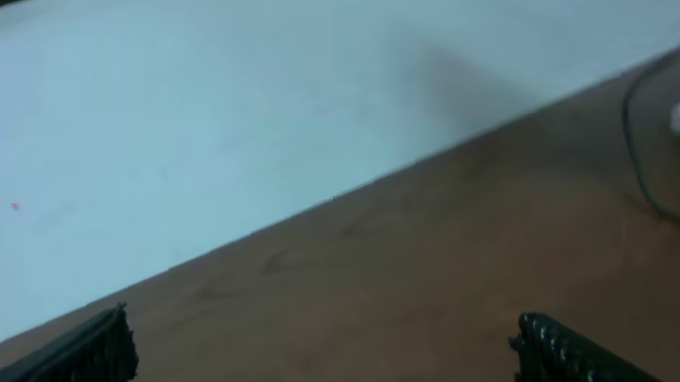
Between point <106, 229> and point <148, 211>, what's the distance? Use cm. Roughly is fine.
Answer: 6 cm.
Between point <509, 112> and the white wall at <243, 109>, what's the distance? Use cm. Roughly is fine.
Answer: 45 cm.
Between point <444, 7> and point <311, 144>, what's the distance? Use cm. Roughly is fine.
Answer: 29 cm.
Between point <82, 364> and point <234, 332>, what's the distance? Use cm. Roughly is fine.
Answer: 39 cm.
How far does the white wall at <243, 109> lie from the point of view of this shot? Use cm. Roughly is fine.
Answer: 57 cm.
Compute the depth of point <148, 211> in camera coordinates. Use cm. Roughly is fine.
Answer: 57 cm.
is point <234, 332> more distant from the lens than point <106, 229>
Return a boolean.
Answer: False
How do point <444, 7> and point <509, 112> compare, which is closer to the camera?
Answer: Point <444, 7>.
